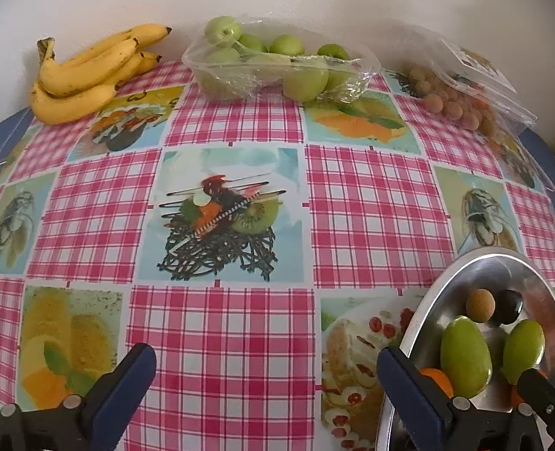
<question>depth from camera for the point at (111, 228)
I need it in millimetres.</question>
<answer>Its depth is about 181 mm.</answer>
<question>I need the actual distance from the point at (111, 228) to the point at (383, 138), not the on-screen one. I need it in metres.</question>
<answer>Around 0.254 m, point to point.</answer>
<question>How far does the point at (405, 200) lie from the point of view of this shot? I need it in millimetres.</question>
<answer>The depth is 204 mm.</answer>
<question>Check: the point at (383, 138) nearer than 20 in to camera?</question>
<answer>yes</answer>
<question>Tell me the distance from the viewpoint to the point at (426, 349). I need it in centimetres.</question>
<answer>Close to 14.4 cm.</answer>
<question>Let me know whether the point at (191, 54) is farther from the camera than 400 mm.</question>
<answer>no</answer>
